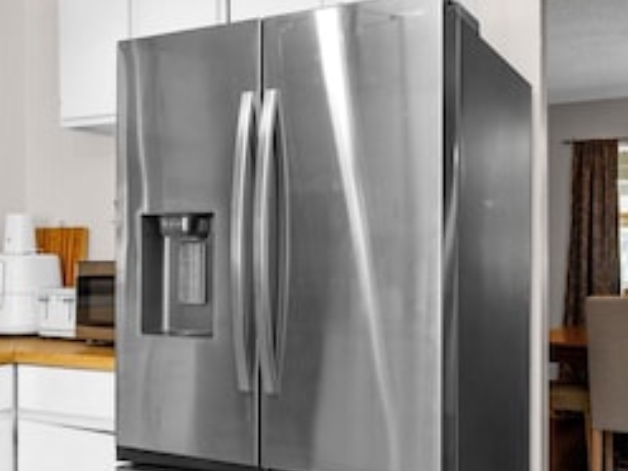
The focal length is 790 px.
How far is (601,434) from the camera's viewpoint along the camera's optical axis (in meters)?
4.10

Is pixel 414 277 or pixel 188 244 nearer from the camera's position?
pixel 414 277

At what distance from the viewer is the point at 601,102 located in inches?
250

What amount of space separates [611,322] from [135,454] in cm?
268

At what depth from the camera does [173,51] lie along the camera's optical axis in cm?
208

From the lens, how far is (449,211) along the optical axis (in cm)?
175

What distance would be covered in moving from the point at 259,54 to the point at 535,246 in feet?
3.72

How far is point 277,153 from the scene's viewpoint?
1905mm

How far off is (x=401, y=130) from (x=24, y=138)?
247cm

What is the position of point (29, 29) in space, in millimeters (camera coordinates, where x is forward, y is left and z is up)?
(3698, 1280, 925)

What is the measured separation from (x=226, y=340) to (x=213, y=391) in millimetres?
135

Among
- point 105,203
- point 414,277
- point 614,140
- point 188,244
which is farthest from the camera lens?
point 614,140

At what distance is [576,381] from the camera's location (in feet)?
15.0

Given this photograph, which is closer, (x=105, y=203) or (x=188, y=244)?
(x=188, y=244)

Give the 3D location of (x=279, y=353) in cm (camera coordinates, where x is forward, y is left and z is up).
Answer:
(188, 8, -28)

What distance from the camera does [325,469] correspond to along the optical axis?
182cm

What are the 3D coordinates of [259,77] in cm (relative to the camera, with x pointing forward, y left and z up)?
(194, 13, 38)

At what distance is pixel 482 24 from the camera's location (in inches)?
104

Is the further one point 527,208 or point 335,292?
point 527,208

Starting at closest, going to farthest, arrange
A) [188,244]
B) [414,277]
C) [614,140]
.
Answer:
1. [414,277]
2. [188,244]
3. [614,140]

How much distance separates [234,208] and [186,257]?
0.83ft

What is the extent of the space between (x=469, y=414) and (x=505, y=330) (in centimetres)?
38

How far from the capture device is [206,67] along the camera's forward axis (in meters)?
2.02
